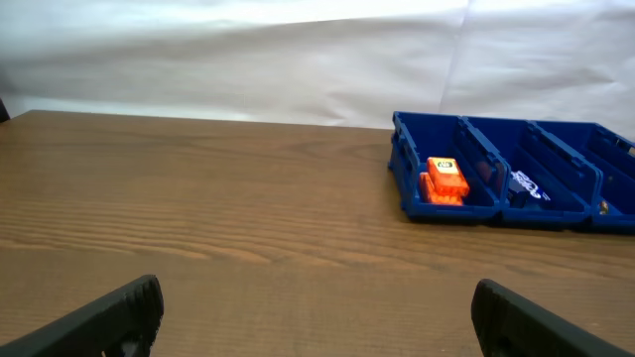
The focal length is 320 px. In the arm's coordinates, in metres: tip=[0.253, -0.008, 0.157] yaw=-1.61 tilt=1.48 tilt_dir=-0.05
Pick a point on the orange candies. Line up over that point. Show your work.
Orange candies: at (444, 180)
Where the gripper would land: below the image
Offset right in the image ≈ 0.159 m
Offset up in the image ≈ 0.271 m
Image right, in the arm's axes = (cos(yaw), sin(yaw)) = (cos(-1.61), sin(-1.61)) = (-0.039, -0.999)
Image up, in the arm's axes = (-sin(yaw), cos(yaw)) = (0.999, -0.039)
Move = offset right * image right + offset up * image up = 0.159 * (-0.039, -0.999) + 0.271 * (0.999, -0.039) = (0.265, -0.169) m
New position = tip + move = (0.253, -0.008) + (0.265, -0.169) = (0.518, -0.177) m
Length of the move = sqrt(0.265^2 + (-0.169)^2) = 0.314 m
Lined up already (within 0.02 m)? 0.314 >= 0.02, so no
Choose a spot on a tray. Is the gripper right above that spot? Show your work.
Tray: at (401, 163)
Where the gripper would land: below the image
Offset right in the image ≈ 0.116 m
Offset up in the image ≈ 0.311 m
Image right, in the arm's axes = (cos(yaw), sin(yaw)) = (cos(-1.61), sin(-1.61)) = (-0.039, -0.999)
Image up, in the arm's axes = (-sin(yaw), cos(yaw)) = (0.999, -0.039)
Move = offset right * image right + offset up * image up = 0.116 * (-0.039, -0.999) + 0.311 * (0.999, -0.039) = (0.306, -0.128) m
New position = tip + move = (0.253, -0.008) + (0.306, -0.128) = (0.559, -0.136) m
Length of the move = sqrt(0.306^2 + (-0.128)^2) = 0.332 m
Lined up (within 0.02 m)? 0.332 >= 0.02, so no
